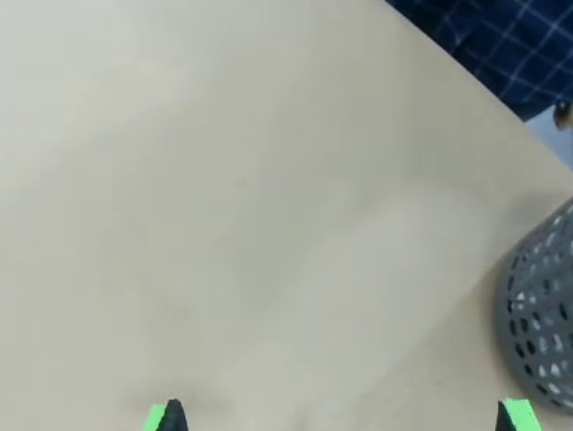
Is it more than 23 cm from the camera to the point at column 229, row 358? yes
Report the depth difference of the point at column 463, row 195 with respect to the point at column 141, row 300. Give it in cm. Roughly is fine. I'd say 9 cm.
How far away does the point at column 187, row 331 sit from the point where this was shot? Give it in cm. Roughly is fine. 42 cm.
Give an estimate of the distance between the point at column 141, row 300 and the point at column 488, row 291. Give it in cm. Roughly is fine. Around 31 cm, point to point.
